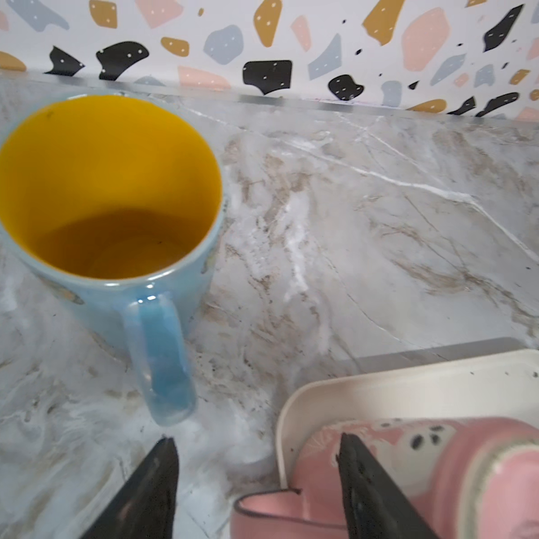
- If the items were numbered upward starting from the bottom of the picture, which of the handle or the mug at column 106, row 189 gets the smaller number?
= the handle
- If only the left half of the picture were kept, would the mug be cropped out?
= no
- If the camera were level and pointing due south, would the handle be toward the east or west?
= east
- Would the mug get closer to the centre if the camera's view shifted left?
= yes
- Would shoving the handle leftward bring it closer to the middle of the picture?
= no
